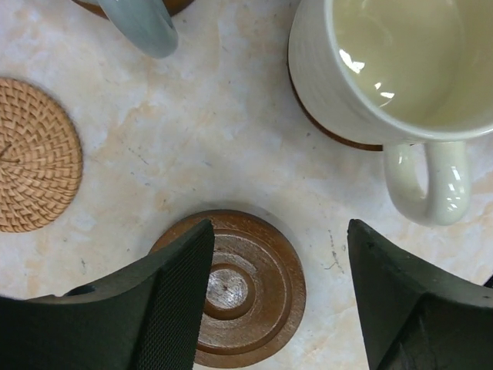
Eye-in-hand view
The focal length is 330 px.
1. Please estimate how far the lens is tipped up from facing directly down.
12 degrees
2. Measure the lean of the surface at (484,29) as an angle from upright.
4 degrees
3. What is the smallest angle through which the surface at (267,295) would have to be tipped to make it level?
7 degrees
